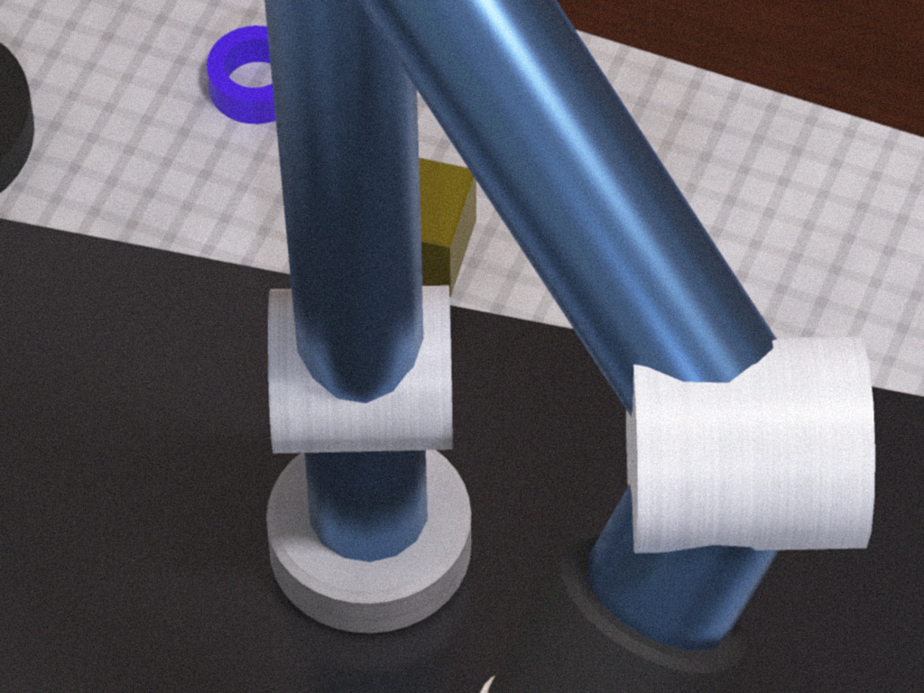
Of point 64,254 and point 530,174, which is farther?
point 64,254

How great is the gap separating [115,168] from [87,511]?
20.6cm

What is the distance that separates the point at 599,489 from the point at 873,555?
13.4cm

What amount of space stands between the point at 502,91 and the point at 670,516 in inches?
6.01

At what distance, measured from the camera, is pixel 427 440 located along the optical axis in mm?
1636

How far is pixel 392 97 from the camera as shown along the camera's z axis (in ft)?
4.612

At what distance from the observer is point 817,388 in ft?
4.106

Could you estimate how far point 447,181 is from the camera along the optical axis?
6.061ft

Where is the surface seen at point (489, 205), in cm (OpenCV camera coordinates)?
(1.4, -7.1, 189.5)

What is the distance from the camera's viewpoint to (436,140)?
6.294ft

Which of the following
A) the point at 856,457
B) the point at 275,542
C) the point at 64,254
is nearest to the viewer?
the point at 856,457

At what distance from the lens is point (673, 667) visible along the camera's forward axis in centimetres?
128.7

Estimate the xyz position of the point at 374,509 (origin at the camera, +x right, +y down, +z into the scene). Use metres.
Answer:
(-0.039, 0.074, 1.697)

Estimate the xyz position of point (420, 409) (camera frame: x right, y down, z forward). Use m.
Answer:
(-0.018, 0.027, 1.621)

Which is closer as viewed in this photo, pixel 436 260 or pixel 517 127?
pixel 517 127

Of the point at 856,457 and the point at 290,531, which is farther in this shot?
the point at 290,531

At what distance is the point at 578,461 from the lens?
1.806m

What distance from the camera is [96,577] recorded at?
1.770 metres

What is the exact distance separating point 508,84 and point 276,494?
54.1 centimetres

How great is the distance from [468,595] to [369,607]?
0.189ft

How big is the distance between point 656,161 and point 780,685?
0.521 m

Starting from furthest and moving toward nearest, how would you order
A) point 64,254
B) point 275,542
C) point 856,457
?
point 64,254, point 275,542, point 856,457

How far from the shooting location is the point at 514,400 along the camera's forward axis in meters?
1.826
